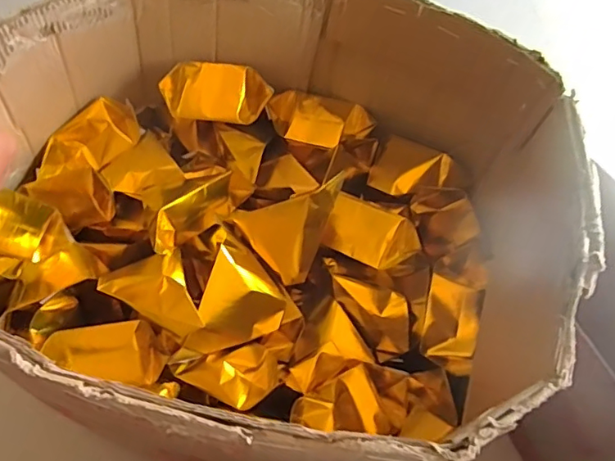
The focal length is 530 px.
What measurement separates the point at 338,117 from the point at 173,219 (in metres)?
0.275

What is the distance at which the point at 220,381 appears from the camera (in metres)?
0.540

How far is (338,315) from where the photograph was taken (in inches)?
23.71

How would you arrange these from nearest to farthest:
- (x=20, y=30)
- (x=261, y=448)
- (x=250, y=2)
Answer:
(x=261, y=448) → (x=20, y=30) → (x=250, y=2)

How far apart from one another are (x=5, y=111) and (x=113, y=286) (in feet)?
0.794

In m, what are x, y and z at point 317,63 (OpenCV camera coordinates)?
(0.011, -0.219, 0.694)

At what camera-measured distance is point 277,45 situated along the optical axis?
2.196 ft

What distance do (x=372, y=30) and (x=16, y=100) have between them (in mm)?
420

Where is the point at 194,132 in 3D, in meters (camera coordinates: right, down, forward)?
(-0.161, -0.139, 0.733)

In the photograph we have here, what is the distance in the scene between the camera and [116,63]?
655 mm

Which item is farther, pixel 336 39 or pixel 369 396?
pixel 336 39

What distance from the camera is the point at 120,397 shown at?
1.082 ft

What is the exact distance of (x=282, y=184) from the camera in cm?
67.5

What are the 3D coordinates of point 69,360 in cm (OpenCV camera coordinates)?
(-25.9, 14.1, 55.4)

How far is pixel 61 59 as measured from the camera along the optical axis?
23.21 inches

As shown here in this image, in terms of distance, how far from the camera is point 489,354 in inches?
21.08

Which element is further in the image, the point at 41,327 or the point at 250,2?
the point at 250,2

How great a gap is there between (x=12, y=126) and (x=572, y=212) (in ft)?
1.944

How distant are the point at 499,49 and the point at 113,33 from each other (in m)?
0.437

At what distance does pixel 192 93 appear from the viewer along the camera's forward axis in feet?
2.214

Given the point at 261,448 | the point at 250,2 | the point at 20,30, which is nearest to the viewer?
the point at 261,448

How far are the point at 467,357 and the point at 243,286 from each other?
244 millimetres

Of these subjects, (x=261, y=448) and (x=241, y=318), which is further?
(x=241, y=318)
